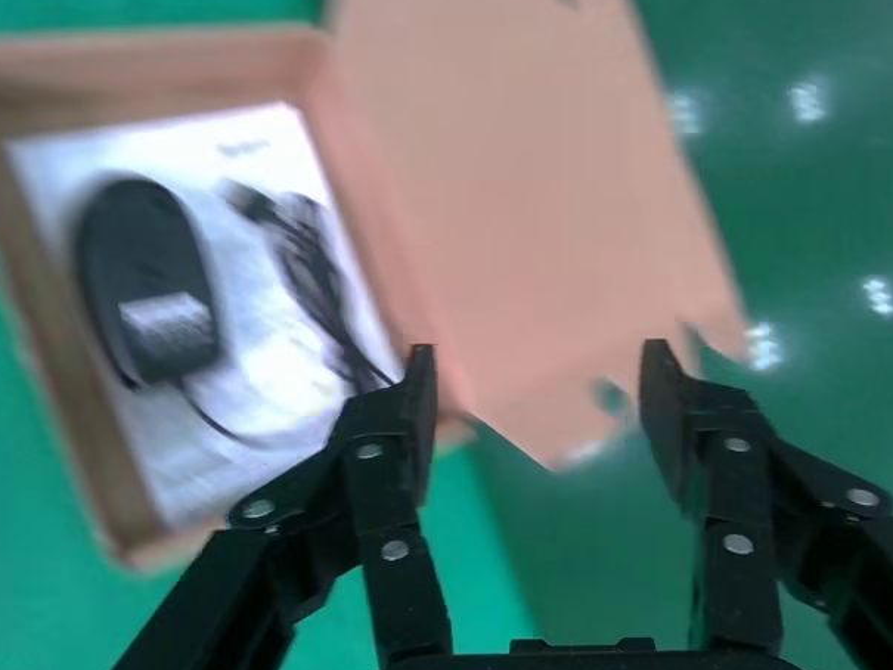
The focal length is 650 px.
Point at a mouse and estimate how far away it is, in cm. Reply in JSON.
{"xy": [146, 292], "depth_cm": 31.8}
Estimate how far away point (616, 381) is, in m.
0.42
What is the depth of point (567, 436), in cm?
40.0
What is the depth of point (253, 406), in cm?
35.0
